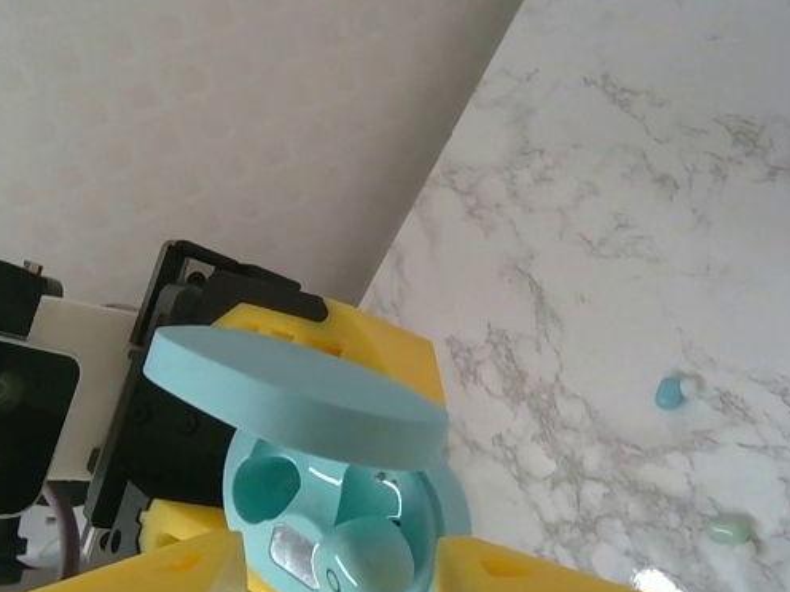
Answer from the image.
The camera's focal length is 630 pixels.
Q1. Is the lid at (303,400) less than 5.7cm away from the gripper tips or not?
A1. Yes.

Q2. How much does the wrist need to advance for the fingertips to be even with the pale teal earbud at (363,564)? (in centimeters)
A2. ~0.7cm.

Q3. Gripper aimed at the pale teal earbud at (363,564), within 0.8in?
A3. Yes.

